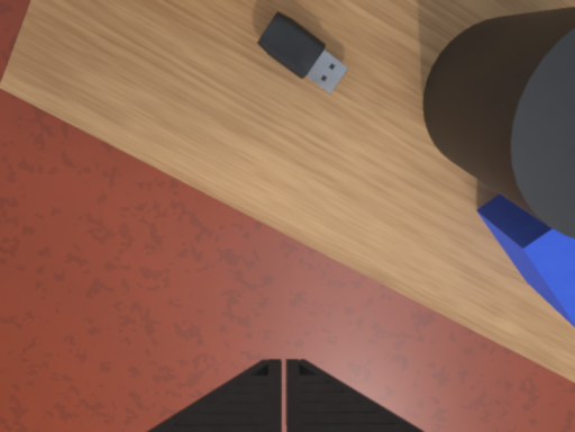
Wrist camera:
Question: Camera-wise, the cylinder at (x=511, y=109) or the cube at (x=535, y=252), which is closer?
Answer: The cylinder.

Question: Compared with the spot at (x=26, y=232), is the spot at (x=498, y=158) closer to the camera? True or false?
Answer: True.

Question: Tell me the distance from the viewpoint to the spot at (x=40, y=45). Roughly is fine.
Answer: About 20 cm.

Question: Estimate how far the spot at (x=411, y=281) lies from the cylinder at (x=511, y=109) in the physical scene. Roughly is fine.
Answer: About 12 cm.

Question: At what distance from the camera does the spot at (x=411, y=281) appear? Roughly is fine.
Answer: About 23 cm.

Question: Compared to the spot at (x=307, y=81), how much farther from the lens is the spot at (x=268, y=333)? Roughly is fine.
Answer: About 4 cm.

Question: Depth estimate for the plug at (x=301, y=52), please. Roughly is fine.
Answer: About 19 cm.

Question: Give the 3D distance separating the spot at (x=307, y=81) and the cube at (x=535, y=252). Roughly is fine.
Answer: About 11 cm.

